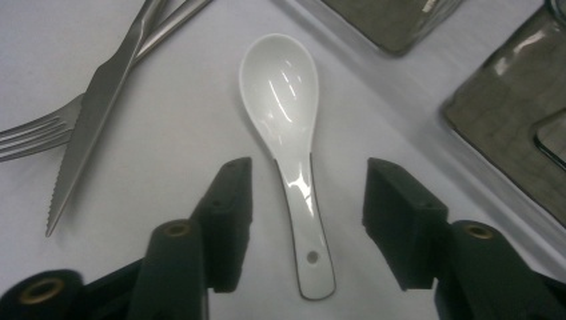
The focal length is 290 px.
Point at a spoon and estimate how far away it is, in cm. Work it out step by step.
Location: (278, 68)
Edge pixels: (272, 34), (309, 298)
Span in the image = sqrt((309 - 272)**2 + (298 - 34)**2) = 267 px
Physical span ~ 14.4 cm
Distance = focal length * physical span / span in the image = 290 * 14.4 / 267 = 15.6 cm
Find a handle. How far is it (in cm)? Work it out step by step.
Location: (315, 272)
Edge pixels: (294, 156), (319, 299)
Span in the image = sqrt((319 - 294)**2 + (299 - 156)**2) = 145 px
Physical span ~ 7.3 cm
Distance = focal length * physical span / span in the image = 290 * 7.3 / 145 = 14.6 cm
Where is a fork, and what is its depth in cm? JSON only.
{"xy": [44, 134], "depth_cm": 16.4}
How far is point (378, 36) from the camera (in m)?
0.171
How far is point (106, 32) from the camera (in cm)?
18.5
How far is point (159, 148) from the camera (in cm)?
16.2
